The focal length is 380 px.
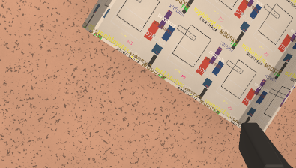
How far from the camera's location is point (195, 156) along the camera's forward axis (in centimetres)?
46.7

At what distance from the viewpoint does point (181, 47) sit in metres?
0.416

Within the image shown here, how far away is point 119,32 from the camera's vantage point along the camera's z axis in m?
0.386

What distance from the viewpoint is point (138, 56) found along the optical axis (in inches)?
15.79

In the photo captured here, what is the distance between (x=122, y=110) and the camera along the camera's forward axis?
415 millimetres

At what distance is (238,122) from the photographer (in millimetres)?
469

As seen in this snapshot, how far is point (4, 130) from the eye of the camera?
1.229 feet

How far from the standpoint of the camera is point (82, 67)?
38.5cm

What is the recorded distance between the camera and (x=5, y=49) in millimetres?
353
